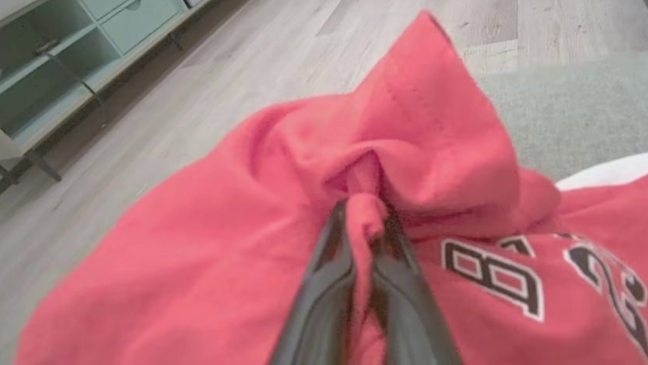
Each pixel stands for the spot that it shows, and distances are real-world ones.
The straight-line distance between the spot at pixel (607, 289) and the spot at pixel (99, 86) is 176 centimetres.
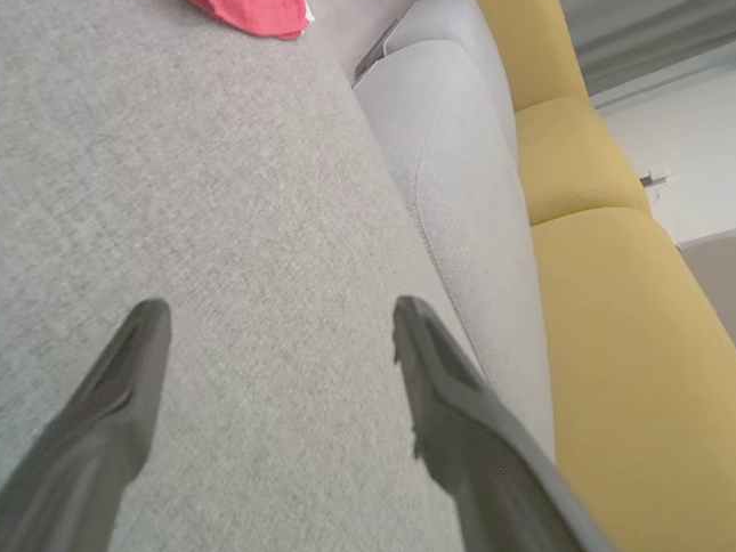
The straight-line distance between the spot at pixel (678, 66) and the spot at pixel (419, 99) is 306 centimetres.
